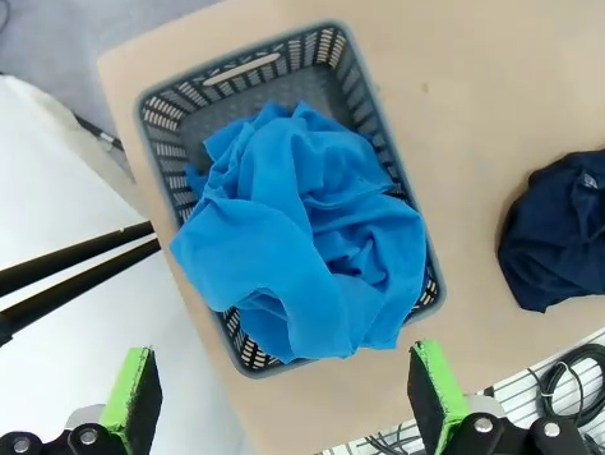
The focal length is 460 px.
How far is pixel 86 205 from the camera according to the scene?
1131mm

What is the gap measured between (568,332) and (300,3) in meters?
0.572

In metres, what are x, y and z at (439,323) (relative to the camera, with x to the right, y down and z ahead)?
(0.176, 0.124, 0.570)

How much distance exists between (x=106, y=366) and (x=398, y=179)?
0.593 metres

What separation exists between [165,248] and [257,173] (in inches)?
10.45

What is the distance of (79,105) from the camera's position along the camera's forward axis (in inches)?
53.95

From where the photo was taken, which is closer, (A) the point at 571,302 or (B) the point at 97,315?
(A) the point at 571,302

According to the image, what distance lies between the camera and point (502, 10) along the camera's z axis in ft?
1.711

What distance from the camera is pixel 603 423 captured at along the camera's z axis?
0.752 metres

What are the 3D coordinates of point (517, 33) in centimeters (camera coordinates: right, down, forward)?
(28.0, -25.2, 52.5)

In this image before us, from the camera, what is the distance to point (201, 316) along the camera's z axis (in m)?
0.567

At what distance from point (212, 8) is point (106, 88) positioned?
0.545 ft

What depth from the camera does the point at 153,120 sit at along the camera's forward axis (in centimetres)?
45.3

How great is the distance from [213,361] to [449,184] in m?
0.371

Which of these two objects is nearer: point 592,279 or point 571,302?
point 592,279

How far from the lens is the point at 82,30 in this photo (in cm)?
134.1

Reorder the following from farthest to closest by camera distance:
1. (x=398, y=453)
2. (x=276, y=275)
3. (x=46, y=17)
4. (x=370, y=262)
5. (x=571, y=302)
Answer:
(x=46, y=17) → (x=398, y=453) → (x=571, y=302) → (x=370, y=262) → (x=276, y=275)

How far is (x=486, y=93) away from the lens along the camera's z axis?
53.5 centimetres

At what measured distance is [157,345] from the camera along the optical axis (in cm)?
90.0

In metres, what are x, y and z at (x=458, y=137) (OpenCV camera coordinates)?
(0.191, -0.110, 0.541)

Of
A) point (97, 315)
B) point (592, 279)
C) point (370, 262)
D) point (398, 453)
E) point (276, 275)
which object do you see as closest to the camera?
point (276, 275)

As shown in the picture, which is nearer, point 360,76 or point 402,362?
point 360,76

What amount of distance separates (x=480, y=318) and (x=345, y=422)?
226 millimetres
